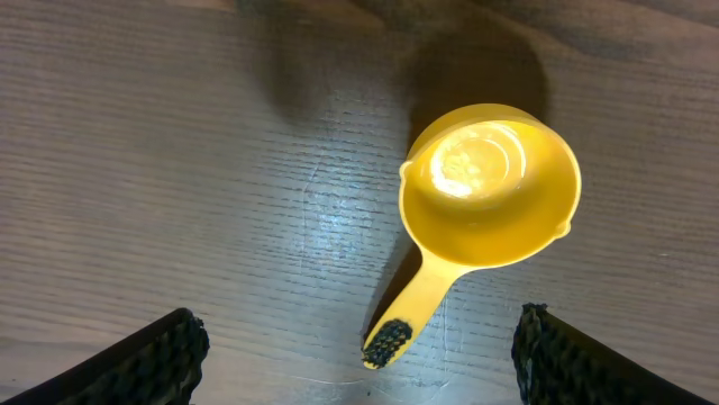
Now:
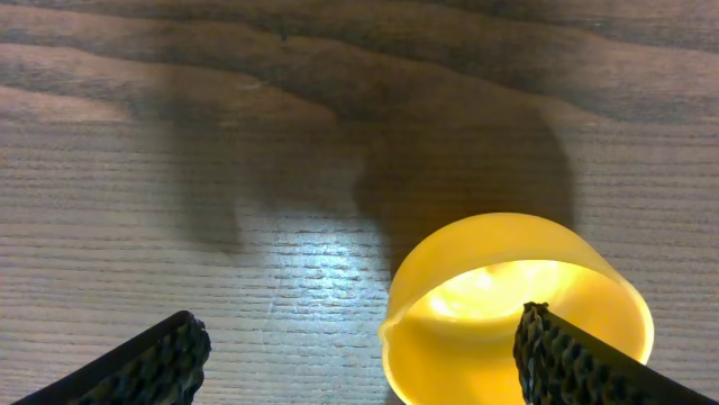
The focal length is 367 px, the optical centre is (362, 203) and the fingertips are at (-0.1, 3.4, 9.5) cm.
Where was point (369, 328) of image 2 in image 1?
[385, 197]
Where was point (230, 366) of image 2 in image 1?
[275, 218]
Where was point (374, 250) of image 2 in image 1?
[397, 133]
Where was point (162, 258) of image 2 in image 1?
[239, 123]
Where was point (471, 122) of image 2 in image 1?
[480, 42]
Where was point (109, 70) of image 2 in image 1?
out of view
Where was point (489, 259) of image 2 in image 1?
[478, 118]
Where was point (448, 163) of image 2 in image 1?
[460, 72]
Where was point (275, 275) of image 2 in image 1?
[321, 146]
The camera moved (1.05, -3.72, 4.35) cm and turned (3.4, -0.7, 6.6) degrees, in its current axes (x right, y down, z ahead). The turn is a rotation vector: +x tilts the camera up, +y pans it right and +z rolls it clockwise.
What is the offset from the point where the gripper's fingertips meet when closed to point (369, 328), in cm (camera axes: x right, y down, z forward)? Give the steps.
Match in image 1: (385, 197)
Lens distortion: small
With the camera's turn undone = (385, 197) rotated by (-3.4, 0.7, -6.6) degrees = (390, 216)
Parallax in y = 216 - 328 = -112 px
Pixels from centre = 216 - 203 = 13 px
Depth = (focal length * move down - pixels from centre * move ahead) / parallax = (367 * (-3.72) - 13 * 4.35) / (-112) = (-1365.24 - 56.55) / (-112) = -1421.79 / (-112) = 12.7 cm
Right of the camera = (x - centre x) * depth / focal length = (369 - 362) * 12.7 / 367 = 0.2 cm
Down from the camera = (y - centre y) * depth / focal length = (328 - 203) * 12.7 / 367 = 4.3 cm
Offset = (right, down, depth) - fingertips = (0.2, 4.3, 12.7) - (-0.1, 3.4, 9.5) = (0.3, 0.9, 3.2) cm
Would the fingertips close on that exact spot? no
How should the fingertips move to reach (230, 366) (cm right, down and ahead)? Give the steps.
Match in image 1: (275, 218)
Lens distortion: small
With the camera's turn undone = (275, 218) rotated by (-3.4, 0.7, -6.6) degrees = (283, 249)
Parallax in y = 249 - 366 = -117 px
Pixels from centre = 249 - 203 = 46 px
Depth = (focal length * move down - pixels from centre * move ahead) / parallax = (367 * (-3.72) - 46 * 4.35) / (-117) = (-1365.24 - 200.1) / (-117) = -1565.34 / (-117) = 13.4 cm
Right of the camera = (x - centre x) * depth / focal length = (230 - 362) * 13.4 / 367 = -4.8 cm
Down from the camera = (y - centre y) * depth / focal length = (366 - 203) * 13.4 / 367 = 6.0 cm
Offset = (right, down, depth) - fingertips = (-4.8, 6.0, 13.4) - (-0.1, 3.4, 9.5) = (-4.7, 2.6, 3.9) cm
Would the fingertips close on that exact spot? no
